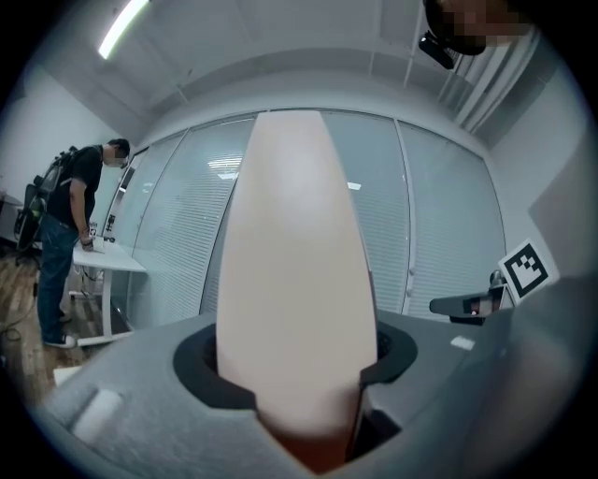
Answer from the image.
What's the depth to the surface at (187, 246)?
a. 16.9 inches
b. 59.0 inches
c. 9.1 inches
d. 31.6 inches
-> d
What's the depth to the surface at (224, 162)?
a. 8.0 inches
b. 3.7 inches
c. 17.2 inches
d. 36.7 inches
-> d
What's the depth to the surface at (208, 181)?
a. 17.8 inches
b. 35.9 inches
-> b
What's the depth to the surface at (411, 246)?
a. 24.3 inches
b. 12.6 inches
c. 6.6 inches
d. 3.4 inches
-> a
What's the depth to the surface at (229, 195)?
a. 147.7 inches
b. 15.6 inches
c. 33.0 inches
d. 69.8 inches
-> c
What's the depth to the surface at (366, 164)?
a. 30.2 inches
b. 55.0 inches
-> a
